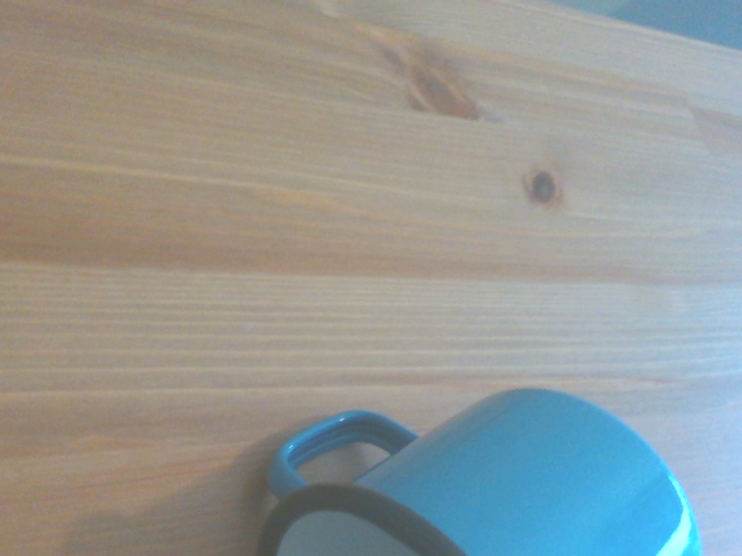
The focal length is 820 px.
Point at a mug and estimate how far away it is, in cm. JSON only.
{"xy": [527, 528], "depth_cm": 18.1}
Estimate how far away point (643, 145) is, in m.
0.409
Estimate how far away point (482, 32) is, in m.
0.393
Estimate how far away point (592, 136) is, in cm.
39.4
